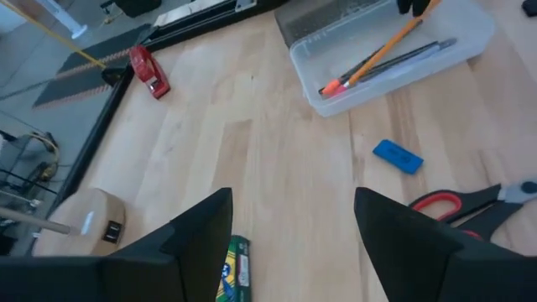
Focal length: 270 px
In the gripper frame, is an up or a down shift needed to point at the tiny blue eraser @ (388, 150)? down
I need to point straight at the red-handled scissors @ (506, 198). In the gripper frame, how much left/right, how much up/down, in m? right: 0.189 metres and down: 0.058 metres
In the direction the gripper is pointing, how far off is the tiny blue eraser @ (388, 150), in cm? 18.0 centimetres
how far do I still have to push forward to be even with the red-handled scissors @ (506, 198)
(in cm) 10.5 centimetres
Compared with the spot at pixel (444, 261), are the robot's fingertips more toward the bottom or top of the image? top
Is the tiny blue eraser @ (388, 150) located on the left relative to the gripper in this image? no
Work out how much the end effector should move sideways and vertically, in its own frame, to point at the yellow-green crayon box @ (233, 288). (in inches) left: 1.8 inches and down: 6.1 inches
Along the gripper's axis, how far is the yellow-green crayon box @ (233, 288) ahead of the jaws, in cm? 10.3 centimetres
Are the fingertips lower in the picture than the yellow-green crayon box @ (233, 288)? no
